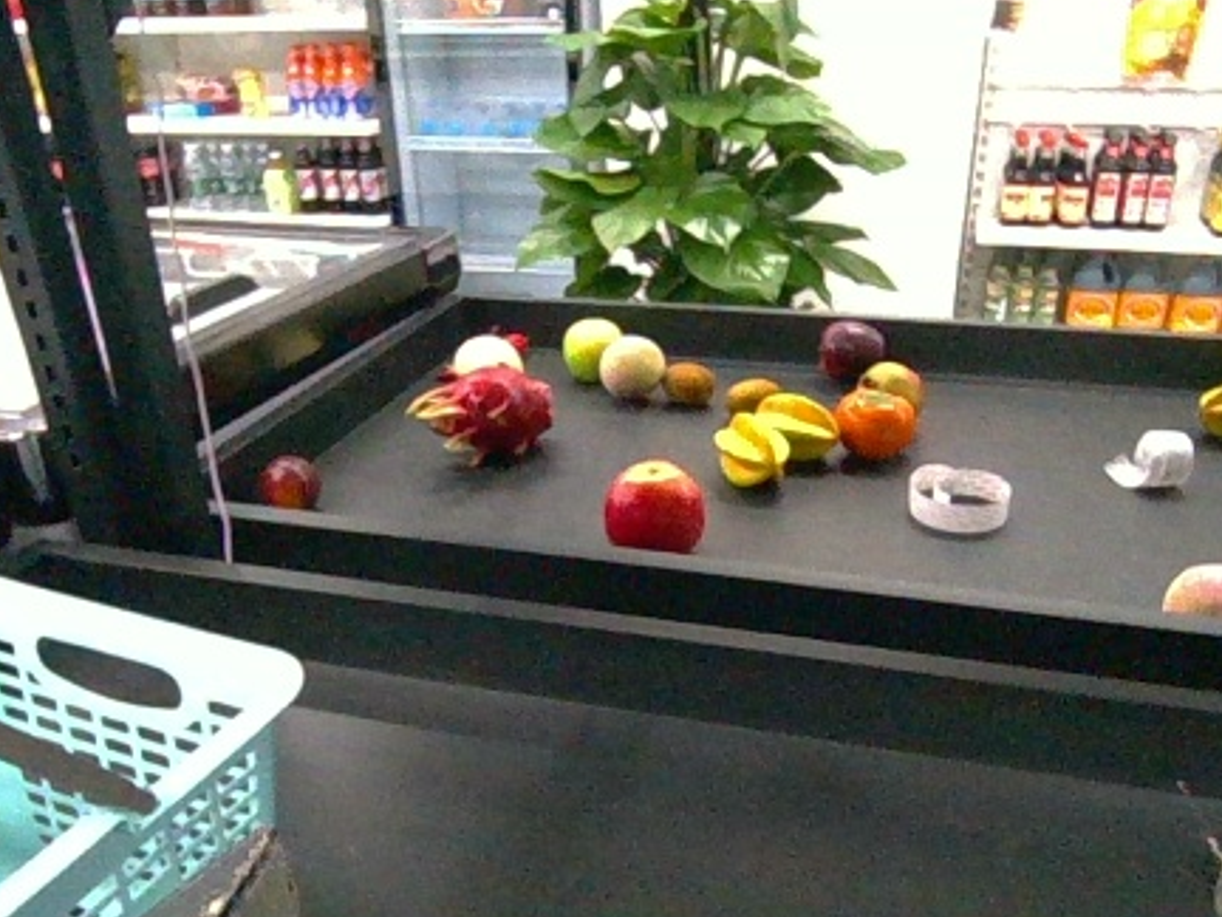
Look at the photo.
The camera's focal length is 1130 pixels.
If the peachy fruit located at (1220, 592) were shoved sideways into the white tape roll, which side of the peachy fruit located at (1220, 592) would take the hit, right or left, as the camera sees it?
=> left
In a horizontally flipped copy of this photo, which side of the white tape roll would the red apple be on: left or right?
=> right
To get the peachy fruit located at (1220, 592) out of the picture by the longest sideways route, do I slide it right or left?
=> left
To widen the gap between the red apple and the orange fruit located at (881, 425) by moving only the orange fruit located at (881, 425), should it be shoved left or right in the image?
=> right
